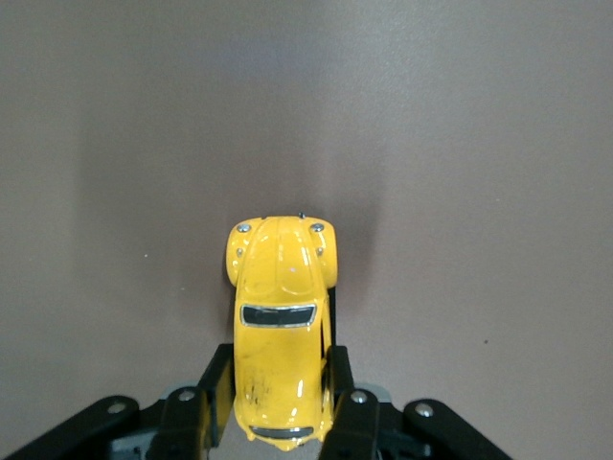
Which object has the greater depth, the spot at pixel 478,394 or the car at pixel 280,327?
The spot at pixel 478,394
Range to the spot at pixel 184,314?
Roughly 174 mm
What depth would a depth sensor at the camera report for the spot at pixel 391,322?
Roughly 178 mm
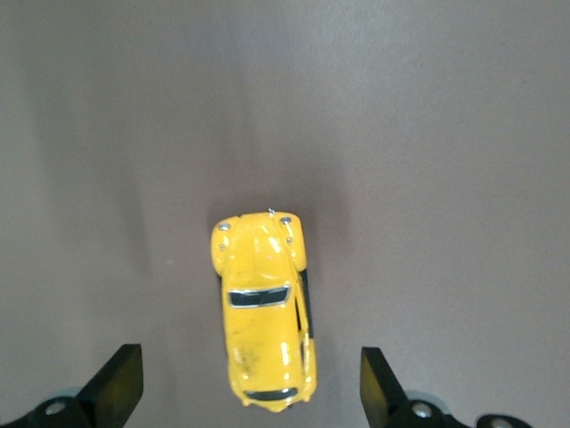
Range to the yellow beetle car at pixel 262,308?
Roughly 175 mm
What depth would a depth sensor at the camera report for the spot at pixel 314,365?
Roughly 193 mm
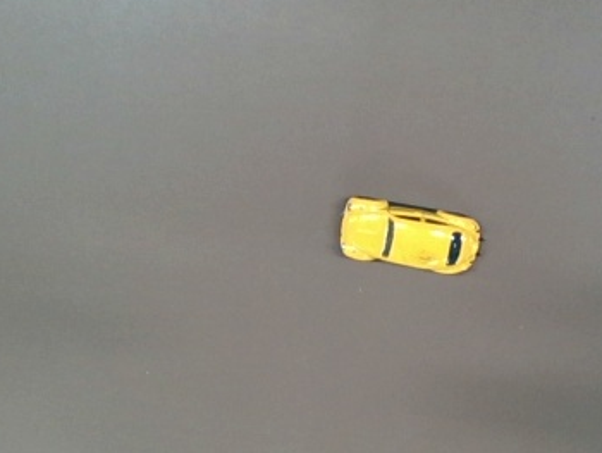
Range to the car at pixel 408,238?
Roughly 490 mm
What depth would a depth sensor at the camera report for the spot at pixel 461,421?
Roughly 541 mm
